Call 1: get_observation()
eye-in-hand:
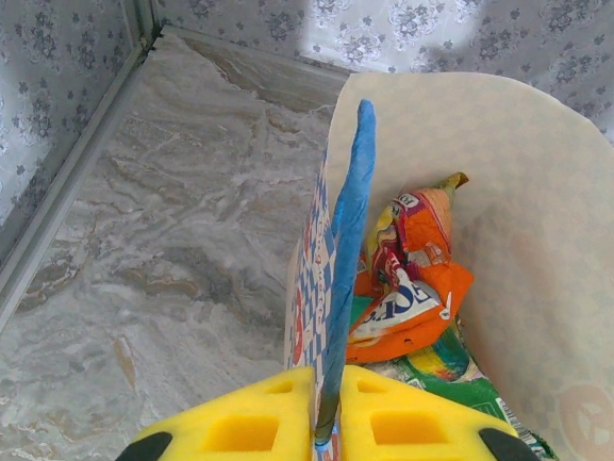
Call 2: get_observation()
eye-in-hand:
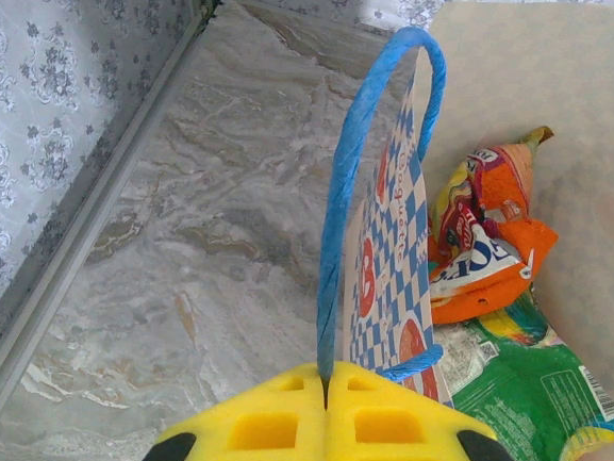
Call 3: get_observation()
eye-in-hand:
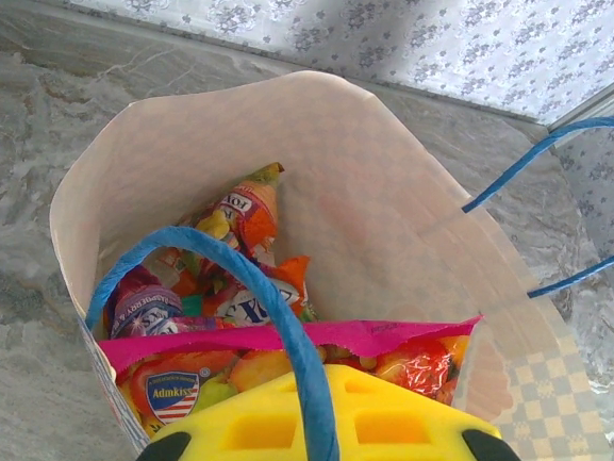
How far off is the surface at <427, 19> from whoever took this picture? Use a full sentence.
The camera sees the surface at <427, 19> at a depth of 0.622 m.
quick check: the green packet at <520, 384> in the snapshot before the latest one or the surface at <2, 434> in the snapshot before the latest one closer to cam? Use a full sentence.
Measured from the camera, the closer of the green packet at <520, 384> in the snapshot before the latest one and the surface at <2, 434> in the snapshot before the latest one is the green packet at <520, 384> in the snapshot before the latest one.
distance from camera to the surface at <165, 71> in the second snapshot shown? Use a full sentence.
The camera is separated from the surface at <165, 71> in the second snapshot shown by 0.567 m.
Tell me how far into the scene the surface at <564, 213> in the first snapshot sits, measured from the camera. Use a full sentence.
In camera coordinates, the surface at <564, 213> in the first snapshot has a depth of 0.268 m.
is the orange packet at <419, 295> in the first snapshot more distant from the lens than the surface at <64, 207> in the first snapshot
no
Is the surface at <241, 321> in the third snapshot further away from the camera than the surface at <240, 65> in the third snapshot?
no
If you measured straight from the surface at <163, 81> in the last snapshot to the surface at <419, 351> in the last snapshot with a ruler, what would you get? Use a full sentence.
Going straight from the surface at <163, 81> in the last snapshot to the surface at <419, 351> in the last snapshot covers 0.466 m.
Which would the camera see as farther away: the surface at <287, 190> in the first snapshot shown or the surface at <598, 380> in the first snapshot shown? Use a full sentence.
Of the surface at <287, 190> in the first snapshot shown and the surface at <598, 380> in the first snapshot shown, the one sitting further away is the surface at <287, 190> in the first snapshot shown.
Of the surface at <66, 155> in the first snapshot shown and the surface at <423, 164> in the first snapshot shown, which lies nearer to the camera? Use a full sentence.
Of the surface at <66, 155> in the first snapshot shown and the surface at <423, 164> in the first snapshot shown, nearest the camera position is the surface at <423, 164> in the first snapshot shown.
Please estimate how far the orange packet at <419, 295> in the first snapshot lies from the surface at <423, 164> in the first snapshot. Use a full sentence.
The straight-line distance between the orange packet at <419, 295> in the first snapshot and the surface at <423, 164> in the first snapshot is 0.099 m.
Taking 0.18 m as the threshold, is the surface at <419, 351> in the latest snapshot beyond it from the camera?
yes
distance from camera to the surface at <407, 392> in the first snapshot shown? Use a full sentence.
The range from the camera to the surface at <407, 392> in the first snapshot shown is 0.075 m.
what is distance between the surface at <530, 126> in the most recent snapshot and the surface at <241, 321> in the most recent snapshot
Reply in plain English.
Straight-line distance, the surface at <530, 126> in the most recent snapshot to the surface at <241, 321> in the most recent snapshot: 0.847 m.
